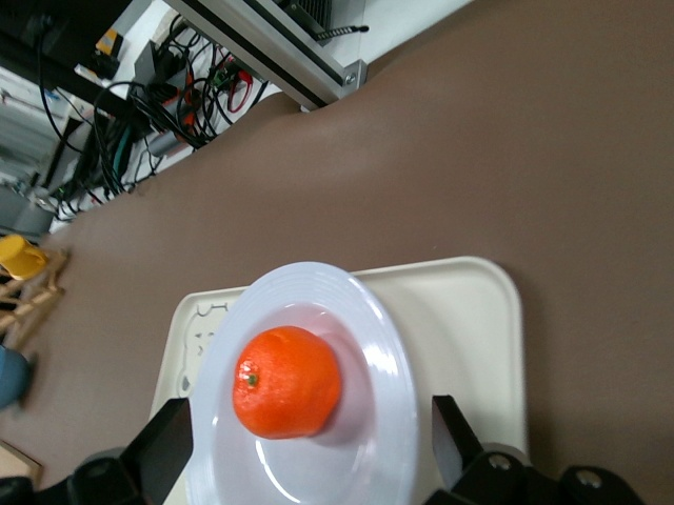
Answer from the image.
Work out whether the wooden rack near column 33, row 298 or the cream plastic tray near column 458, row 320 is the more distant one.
The wooden rack
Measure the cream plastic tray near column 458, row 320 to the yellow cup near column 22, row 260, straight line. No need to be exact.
96 cm
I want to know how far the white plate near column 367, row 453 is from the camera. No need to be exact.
26 cm
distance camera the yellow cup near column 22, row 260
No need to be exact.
86 cm
